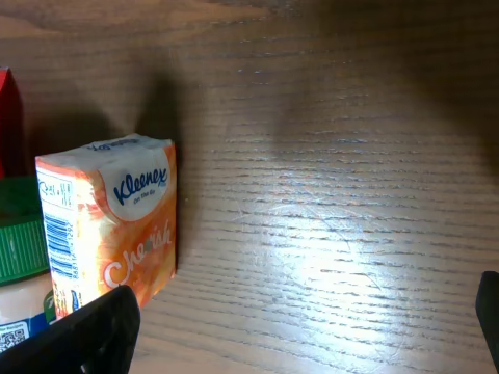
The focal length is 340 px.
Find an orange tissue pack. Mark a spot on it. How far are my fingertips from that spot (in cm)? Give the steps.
Where the fingertips would meet: pixel (297, 309), depth: about 9.5 cm
Orange tissue pack: pixel (114, 224), depth: about 12.3 cm
Forward = object depth - fingertip depth = 12.3 - 9.5 = 2.8 cm
Right of the fingertips: about -6.7 cm
Down from the fingertips: about -2.0 cm
Total distance = sqrt(forward^2 + right^2 + down^2) = sqrt(2.8^2 + (-6.7)^2 + (-2.0)^2) = 7.5 cm
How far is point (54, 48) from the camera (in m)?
0.157
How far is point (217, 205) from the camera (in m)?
0.160
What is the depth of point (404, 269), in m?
0.146
